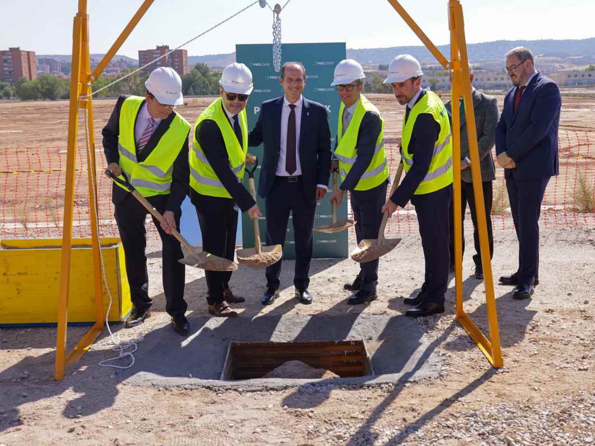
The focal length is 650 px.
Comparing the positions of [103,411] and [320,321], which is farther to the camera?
[320,321]

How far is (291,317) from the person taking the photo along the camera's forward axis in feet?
18.6

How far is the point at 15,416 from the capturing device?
3882 mm

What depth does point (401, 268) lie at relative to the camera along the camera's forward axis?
23.2ft

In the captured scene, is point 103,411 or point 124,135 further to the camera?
point 124,135

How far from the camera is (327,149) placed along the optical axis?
5.74m

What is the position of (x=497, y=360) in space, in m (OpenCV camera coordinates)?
(1.38, 0.95, 4.45)

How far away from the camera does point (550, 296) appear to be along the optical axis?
597 centimetres

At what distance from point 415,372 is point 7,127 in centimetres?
3321

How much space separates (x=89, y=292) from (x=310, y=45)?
3524 millimetres

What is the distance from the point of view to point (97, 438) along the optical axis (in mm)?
3651

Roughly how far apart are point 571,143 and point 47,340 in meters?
21.3

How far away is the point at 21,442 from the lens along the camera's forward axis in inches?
142

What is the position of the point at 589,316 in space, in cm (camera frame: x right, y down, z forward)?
(246, 79, 542)

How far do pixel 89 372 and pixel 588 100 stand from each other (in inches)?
2296

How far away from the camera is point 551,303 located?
5773 mm

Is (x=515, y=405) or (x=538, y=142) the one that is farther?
(x=538, y=142)

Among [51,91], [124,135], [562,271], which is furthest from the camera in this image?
[51,91]

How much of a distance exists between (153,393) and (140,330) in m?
1.20

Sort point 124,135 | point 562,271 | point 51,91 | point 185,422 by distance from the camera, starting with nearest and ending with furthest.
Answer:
point 185,422, point 124,135, point 562,271, point 51,91

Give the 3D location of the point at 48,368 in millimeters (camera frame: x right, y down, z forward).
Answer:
(-1758, 1031, 4593)

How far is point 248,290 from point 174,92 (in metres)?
2.40

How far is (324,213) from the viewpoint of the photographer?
739 cm
